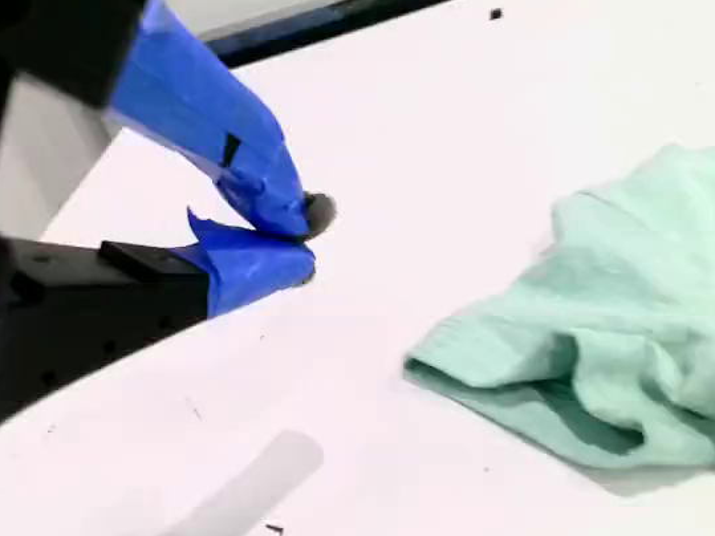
What's the depth to point (138, 510)? Reply in plain English. Answer: Depth: 0.136 metres.
What's the depth to the rumpled sleeve at pixel (626, 340)? Reply in plain English. Answer: Depth: 0.123 metres.
What's the depth to point (525, 165)? Reply in plain English. Answer: Depth: 0.272 metres.
What's the depth to point (308, 492)? Reply in plain English. Answer: Depth: 0.127 metres.
